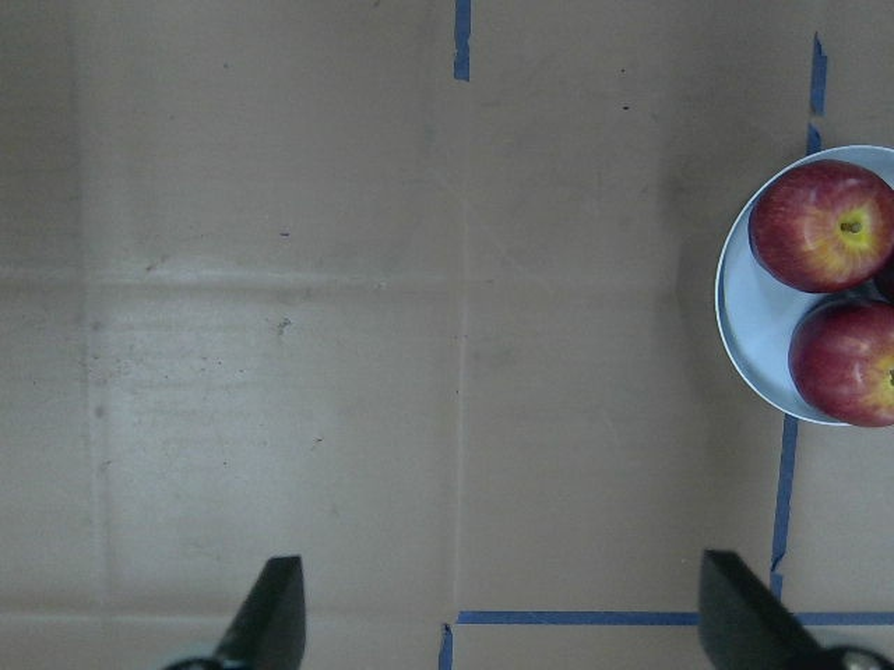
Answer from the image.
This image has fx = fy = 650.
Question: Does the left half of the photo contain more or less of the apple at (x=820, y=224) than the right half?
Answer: less

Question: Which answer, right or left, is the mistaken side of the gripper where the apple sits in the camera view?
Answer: left

